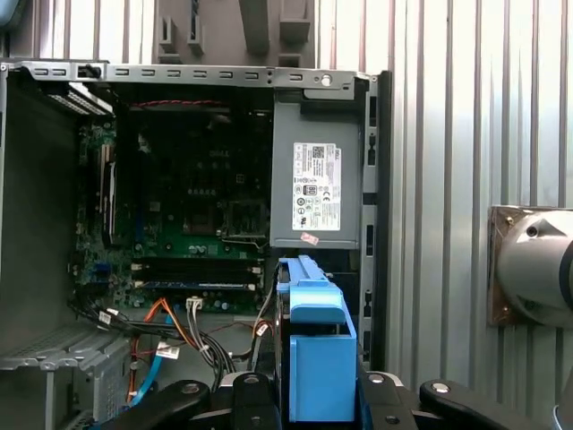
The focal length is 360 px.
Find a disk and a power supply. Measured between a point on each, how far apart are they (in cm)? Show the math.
Disk: pixel (312, 332), depth ~ 11.3 cm
Power supply: pixel (318, 184), depth ~ 31.7 cm
Difference in the image plane ~ 7.0 cm
Depth difference = 31.7 - 11.3 = 20.4 cm
Distance = sqrt(difference in the image plane**2 + depth difference**2) = sqrt(7.0**2 + 20.4**2) = 21.6 cm
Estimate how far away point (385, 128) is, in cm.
30.6
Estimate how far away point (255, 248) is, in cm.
45.5
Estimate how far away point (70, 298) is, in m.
0.437
